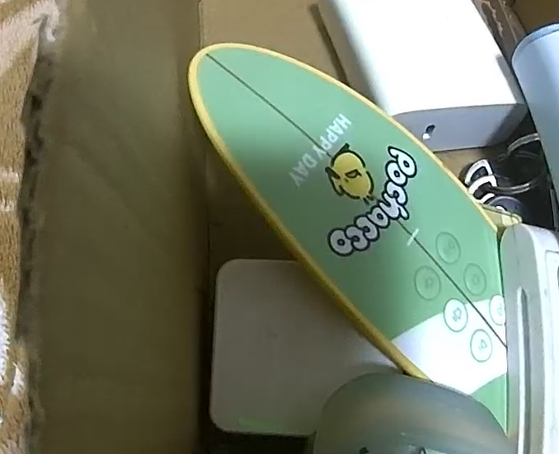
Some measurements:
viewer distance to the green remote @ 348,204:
125 millimeters
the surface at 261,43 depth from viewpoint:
183 millimeters
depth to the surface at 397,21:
152 millimeters
